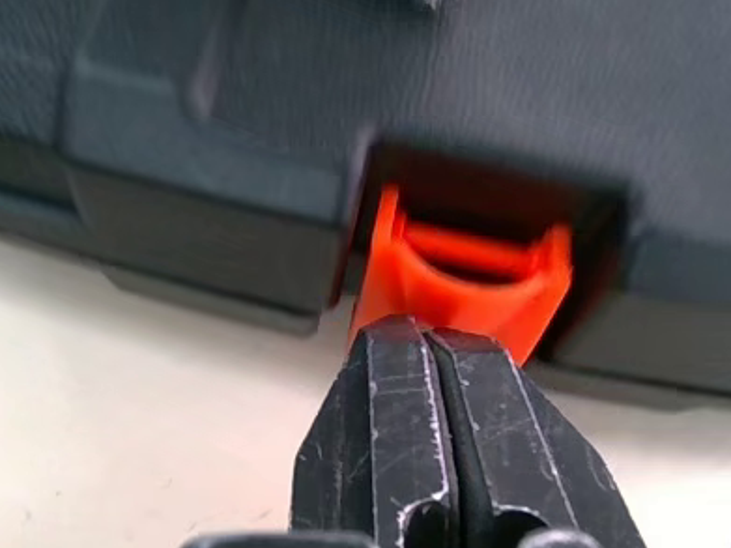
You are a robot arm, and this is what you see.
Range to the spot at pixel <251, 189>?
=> 9.9 centimetres, roughly.
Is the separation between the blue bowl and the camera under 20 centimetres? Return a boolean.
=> I can't answer that: there isn't a blue bowl in the photo.
